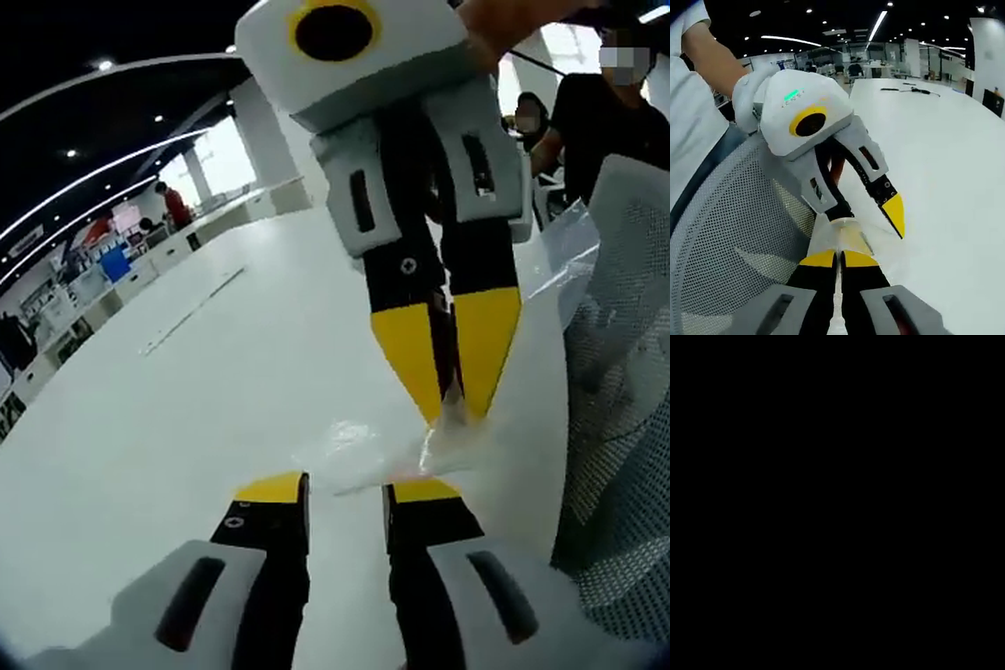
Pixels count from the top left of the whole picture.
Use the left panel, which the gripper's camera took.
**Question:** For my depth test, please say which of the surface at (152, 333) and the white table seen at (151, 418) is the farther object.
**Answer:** The surface at (152, 333) is deeper.

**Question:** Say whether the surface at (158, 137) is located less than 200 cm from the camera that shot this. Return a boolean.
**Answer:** false

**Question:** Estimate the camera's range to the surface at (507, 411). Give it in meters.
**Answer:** Somewhere near 0.182 m.

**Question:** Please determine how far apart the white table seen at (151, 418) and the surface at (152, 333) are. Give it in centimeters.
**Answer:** They're about 30.1 cm apart.

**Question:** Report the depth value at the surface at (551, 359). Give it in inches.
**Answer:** About 7.8 in from the camera.

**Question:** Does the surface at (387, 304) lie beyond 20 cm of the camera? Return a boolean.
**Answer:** false

